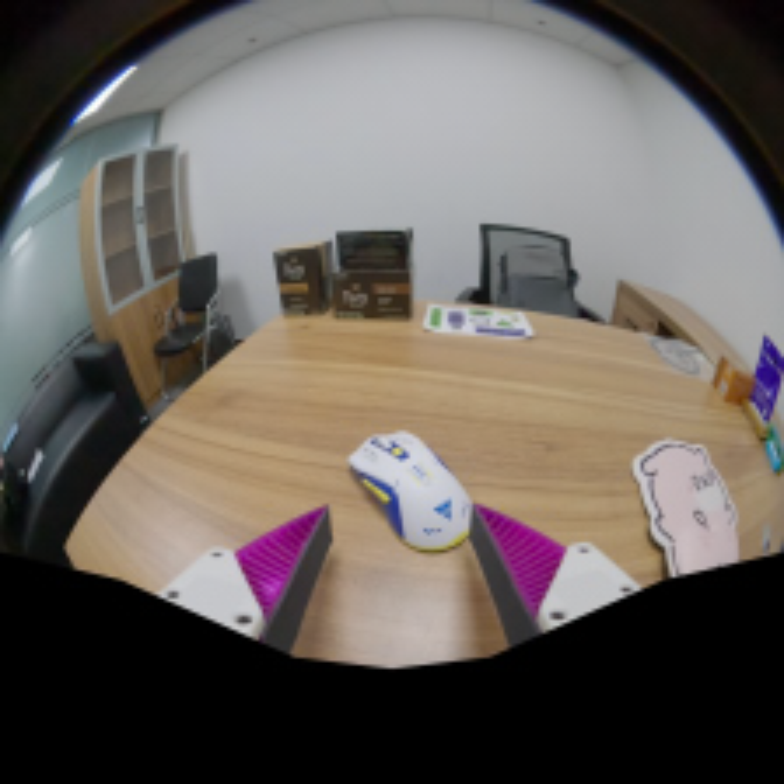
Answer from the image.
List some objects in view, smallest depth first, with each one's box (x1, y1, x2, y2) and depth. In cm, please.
- white computer mouse: [350, 430, 472, 550]; 20.7 cm
- dark brown box: [332, 270, 413, 318]; 54.5 cm
- dark brown box: [273, 242, 332, 315]; 55.6 cm
- white sticker sheet: [424, 304, 536, 340]; 55.7 cm
- black chair: [458, 224, 606, 322]; 107.0 cm
- black chair: [154, 256, 220, 399]; 162.7 cm

